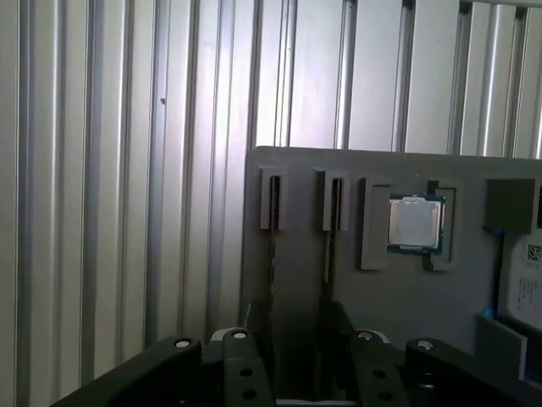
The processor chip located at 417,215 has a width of 3.2 cm.
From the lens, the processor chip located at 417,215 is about 21.0 cm away.
